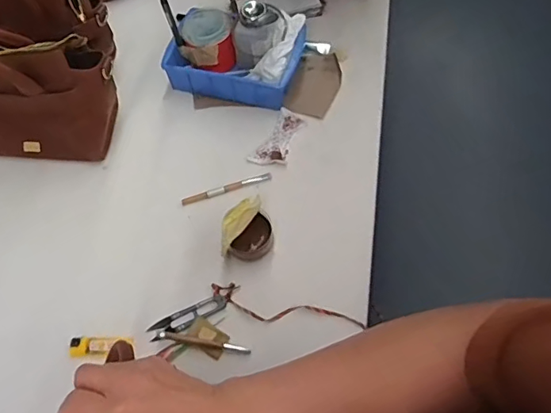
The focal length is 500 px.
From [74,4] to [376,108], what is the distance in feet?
1.532

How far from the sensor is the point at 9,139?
703 mm

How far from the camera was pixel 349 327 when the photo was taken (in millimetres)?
626

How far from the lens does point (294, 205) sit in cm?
70.2

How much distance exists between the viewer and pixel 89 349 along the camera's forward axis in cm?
60.2

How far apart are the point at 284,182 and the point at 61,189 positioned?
13.30 inches

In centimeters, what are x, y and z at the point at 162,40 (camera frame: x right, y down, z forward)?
(-19.7, -28.9, 82.8)

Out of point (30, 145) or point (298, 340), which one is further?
point (30, 145)

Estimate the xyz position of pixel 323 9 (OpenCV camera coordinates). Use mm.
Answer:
(80, -334, 843)

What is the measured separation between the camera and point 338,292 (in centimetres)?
64.6

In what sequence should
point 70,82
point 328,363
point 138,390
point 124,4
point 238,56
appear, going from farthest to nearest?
point 124,4
point 238,56
point 70,82
point 328,363
point 138,390

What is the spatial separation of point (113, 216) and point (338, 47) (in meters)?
0.443

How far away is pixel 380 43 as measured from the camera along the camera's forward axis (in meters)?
0.845

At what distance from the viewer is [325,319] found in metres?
0.627

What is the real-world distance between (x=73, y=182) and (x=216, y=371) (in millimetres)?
346

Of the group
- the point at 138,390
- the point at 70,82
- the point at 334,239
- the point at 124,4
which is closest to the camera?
the point at 138,390

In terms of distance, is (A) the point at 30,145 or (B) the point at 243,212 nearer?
(B) the point at 243,212

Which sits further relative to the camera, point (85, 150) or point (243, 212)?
point (85, 150)

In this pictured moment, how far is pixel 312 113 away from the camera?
0.766 meters

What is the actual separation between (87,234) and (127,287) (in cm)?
10.3

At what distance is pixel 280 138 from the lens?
0.740 metres

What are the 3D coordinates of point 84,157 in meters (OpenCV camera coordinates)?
(-0.286, -0.072, 0.707)

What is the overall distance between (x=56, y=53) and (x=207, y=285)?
13.93 inches
